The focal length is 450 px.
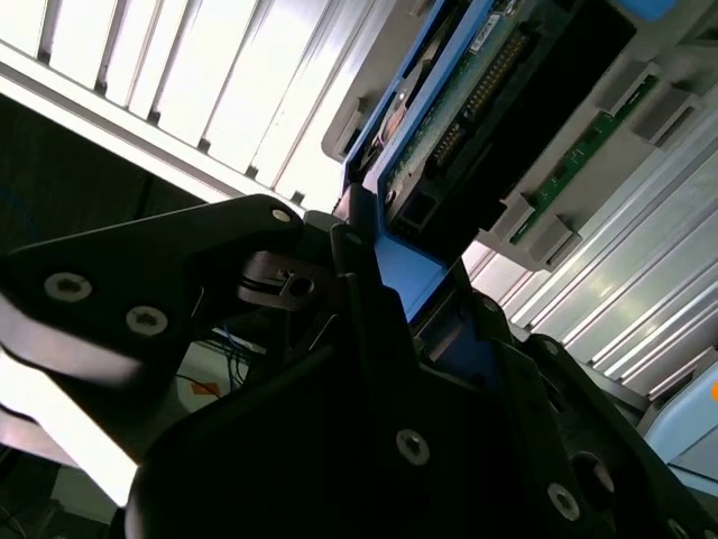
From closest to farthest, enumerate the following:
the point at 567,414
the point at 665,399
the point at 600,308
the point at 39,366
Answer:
the point at 39,366 < the point at 567,414 < the point at 600,308 < the point at 665,399

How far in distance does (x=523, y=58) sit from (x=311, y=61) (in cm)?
23.1

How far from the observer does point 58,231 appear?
131.3cm

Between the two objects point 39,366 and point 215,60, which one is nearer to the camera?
point 39,366

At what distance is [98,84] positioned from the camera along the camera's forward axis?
1.030 feet

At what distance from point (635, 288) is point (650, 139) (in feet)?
0.47

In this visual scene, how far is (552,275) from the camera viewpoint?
0.38 m

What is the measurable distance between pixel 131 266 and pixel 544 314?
1.261ft

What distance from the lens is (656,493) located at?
8.3 centimetres

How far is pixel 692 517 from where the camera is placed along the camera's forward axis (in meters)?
0.08

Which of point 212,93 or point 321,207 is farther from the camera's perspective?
point 321,207

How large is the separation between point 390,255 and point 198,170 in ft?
0.87

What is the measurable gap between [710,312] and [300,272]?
0.43m

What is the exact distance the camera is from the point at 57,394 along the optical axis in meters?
0.07

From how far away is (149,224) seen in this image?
0.09 metres

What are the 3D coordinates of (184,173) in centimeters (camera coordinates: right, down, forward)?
(-13.4, -7.2, 34.3)

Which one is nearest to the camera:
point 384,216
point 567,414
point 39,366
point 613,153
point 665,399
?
point 39,366

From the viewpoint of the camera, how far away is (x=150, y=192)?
4.022 feet

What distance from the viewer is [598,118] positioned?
0.973ft

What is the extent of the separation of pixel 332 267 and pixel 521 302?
0.32 m

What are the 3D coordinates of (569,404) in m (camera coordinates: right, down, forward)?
(0.050, 0.033, 0.104)

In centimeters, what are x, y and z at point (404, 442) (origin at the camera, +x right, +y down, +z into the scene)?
(0.7, 2.6, 6.5)
